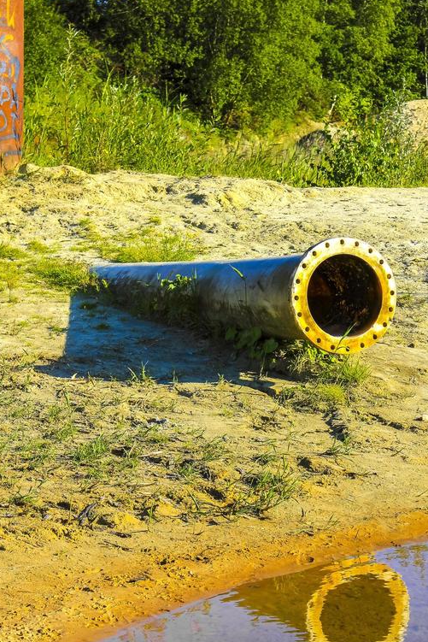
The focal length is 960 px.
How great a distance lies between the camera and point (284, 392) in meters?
4.88

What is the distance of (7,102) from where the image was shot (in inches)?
335

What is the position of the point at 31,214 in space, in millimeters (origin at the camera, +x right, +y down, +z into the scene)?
(-1515, -885, 7943)

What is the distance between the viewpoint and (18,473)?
3775 mm

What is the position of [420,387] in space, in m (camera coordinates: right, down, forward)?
(1.09, 0.35, 5.11)

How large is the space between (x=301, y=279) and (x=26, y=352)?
164 cm

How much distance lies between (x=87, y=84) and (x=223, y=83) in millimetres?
12809

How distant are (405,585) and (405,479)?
91cm

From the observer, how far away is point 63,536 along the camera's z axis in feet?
10.9

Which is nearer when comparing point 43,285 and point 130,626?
point 130,626

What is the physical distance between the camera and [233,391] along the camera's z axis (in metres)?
4.91

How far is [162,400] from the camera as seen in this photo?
4727 millimetres

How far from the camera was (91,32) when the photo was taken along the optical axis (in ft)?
92.5

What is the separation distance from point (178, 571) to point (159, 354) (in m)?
2.43

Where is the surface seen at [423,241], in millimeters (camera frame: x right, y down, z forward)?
(1683, -640, 7788)

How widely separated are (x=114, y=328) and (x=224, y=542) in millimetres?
2710

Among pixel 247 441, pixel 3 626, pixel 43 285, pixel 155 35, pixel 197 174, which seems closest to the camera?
pixel 3 626

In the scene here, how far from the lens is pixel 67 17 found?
92.0 feet

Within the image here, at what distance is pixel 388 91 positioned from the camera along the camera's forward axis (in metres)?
32.7

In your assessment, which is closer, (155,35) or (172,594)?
(172,594)

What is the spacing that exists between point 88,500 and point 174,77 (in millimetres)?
25427

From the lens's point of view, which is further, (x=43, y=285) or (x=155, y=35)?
(x=155, y=35)

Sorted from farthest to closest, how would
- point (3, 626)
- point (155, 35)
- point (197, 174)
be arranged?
point (155, 35) → point (197, 174) → point (3, 626)
